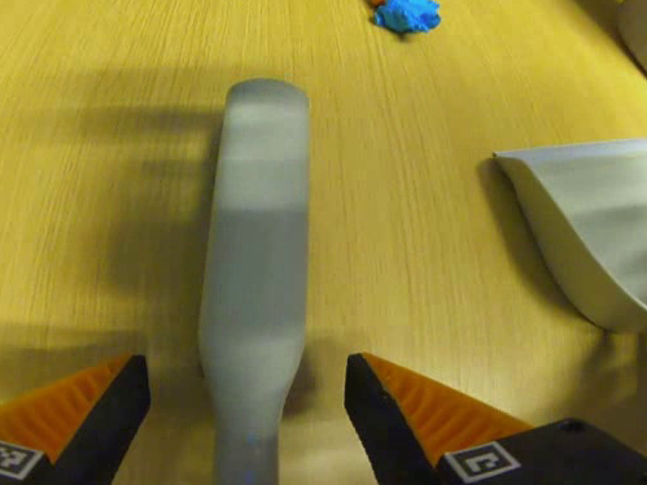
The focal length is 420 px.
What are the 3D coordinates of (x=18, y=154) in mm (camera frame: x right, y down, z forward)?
(-162, -48, 174)

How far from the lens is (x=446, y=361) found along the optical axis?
192mm

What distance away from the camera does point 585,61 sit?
1.011 feet

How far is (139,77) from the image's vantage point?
0.669ft

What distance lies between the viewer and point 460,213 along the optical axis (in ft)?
0.72

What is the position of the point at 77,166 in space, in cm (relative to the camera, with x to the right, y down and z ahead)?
(-12.4, -4.1, 18.0)

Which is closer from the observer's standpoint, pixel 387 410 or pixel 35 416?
pixel 35 416

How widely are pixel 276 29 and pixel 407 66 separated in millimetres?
92

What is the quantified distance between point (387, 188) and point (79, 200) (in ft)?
0.51

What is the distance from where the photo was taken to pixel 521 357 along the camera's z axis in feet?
0.66

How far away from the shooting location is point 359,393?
0.14 m

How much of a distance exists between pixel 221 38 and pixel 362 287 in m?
0.19

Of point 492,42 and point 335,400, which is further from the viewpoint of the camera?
point 492,42

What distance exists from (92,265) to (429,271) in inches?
6.35

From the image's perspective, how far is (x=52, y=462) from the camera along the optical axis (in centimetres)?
6.7

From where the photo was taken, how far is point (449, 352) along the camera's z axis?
0.19 metres

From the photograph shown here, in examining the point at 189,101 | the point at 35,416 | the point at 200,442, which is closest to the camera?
the point at 35,416

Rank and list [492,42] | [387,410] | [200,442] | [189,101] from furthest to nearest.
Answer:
1. [492,42]
2. [189,101]
3. [200,442]
4. [387,410]

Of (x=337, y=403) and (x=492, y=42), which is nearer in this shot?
(x=337, y=403)

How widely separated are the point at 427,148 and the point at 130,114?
169 mm

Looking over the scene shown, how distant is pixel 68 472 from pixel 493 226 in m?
0.22

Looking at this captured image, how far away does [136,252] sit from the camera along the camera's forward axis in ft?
0.57

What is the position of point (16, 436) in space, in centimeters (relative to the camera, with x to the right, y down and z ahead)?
(-7.0, 6.0, 7.2)
